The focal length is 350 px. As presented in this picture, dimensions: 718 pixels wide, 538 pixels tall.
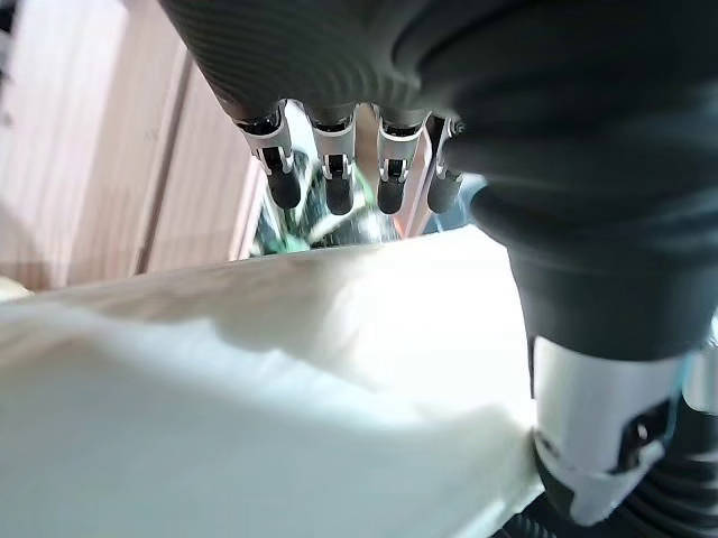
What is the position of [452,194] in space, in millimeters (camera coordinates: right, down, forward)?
(38, -42, 155)

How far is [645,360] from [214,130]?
305 mm

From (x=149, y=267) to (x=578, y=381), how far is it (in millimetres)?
317

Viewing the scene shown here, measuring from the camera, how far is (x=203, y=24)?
66mm

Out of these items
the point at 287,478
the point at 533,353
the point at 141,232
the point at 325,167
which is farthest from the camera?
the point at 141,232

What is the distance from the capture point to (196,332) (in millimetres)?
129

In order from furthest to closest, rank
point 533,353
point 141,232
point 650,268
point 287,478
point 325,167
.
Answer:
point 141,232 > point 325,167 > point 287,478 > point 533,353 > point 650,268

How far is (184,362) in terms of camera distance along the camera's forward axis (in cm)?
12.5

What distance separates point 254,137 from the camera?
0.132m

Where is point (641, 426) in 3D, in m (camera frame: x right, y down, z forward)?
(0.057, 0.029, 0.074)

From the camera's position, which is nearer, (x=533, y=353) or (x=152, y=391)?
(x=533, y=353)

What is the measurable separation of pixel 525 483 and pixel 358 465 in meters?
0.054

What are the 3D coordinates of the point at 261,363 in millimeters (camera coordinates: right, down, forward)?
(-38, 27, 128)

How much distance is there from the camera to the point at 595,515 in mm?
93

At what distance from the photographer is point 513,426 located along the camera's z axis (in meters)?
0.119

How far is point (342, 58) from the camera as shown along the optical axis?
67 millimetres

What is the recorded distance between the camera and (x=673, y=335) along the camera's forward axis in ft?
0.208

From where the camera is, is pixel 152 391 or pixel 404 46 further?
pixel 152 391

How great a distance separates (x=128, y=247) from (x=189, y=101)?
13.3 centimetres

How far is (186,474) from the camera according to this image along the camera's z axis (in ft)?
0.369

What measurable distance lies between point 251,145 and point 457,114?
0.324 feet

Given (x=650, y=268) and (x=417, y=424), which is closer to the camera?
(x=650, y=268)

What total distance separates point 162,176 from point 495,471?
318 mm
